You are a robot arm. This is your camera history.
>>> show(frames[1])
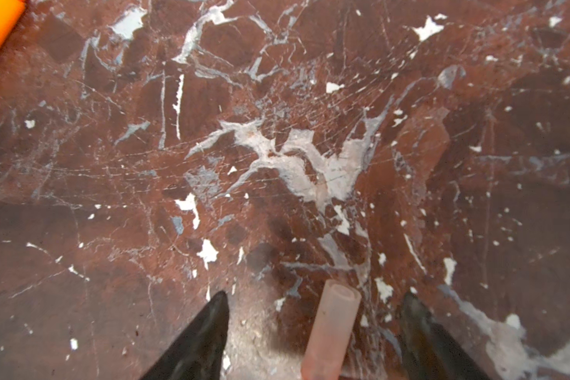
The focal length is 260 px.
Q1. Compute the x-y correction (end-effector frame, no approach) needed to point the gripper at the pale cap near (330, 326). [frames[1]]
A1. 1.0 centimeters right and 2.5 centimeters down

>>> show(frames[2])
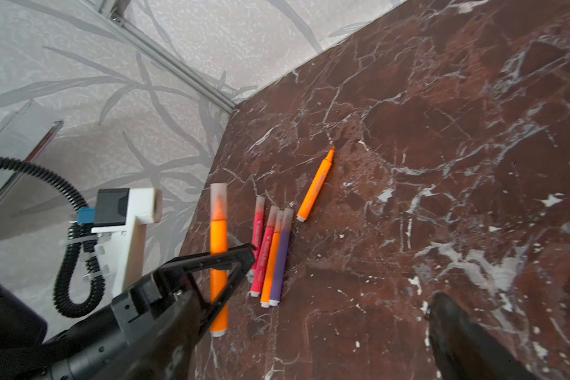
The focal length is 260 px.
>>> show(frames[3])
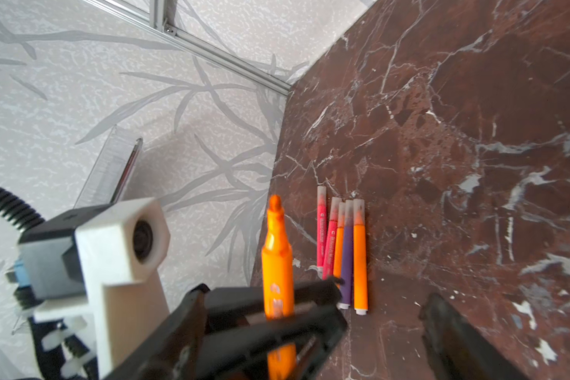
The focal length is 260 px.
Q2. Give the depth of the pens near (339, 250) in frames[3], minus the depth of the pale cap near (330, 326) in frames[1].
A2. 25.5 centimeters

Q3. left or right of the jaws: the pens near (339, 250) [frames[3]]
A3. Right

